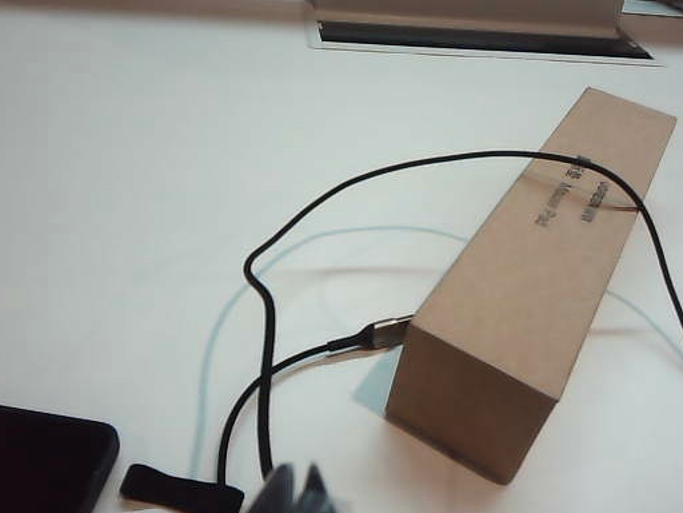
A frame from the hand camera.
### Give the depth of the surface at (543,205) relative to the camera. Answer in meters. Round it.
0.33 meters

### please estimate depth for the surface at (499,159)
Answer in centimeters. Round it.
49 centimeters

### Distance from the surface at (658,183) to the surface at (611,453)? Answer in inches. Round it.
11 inches

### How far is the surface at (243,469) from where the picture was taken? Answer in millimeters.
272 millimeters

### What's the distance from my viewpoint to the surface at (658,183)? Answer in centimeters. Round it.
48 centimeters

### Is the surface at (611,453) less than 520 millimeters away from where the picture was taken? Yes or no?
yes

